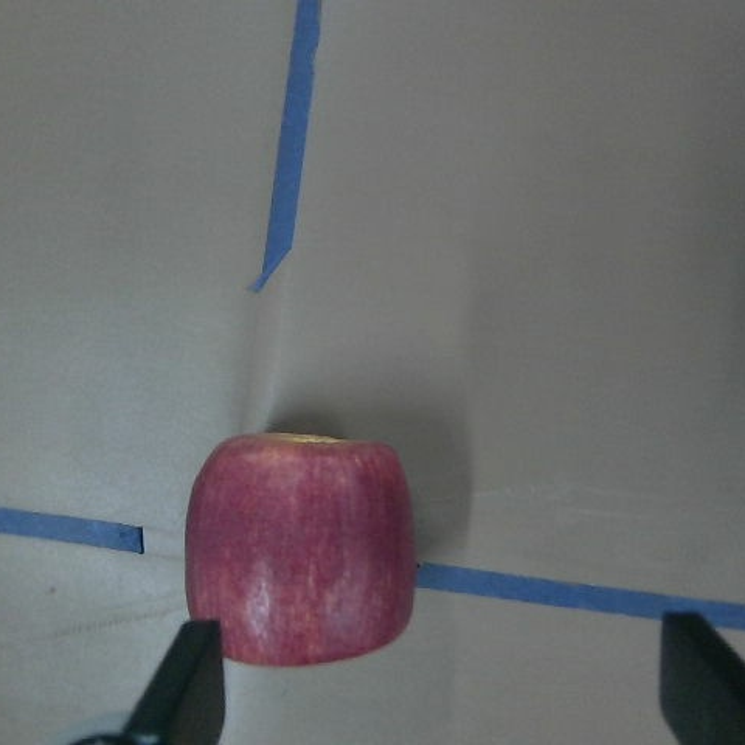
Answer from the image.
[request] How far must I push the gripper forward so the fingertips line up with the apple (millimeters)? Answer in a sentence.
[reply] The remaining forward travel before the fingers are even with the apple is 57 mm.
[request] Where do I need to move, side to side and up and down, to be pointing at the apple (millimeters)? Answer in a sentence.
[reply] The in-plane displacement between the gripper axis and the apple amounts to 37 mm left and 8 mm up.
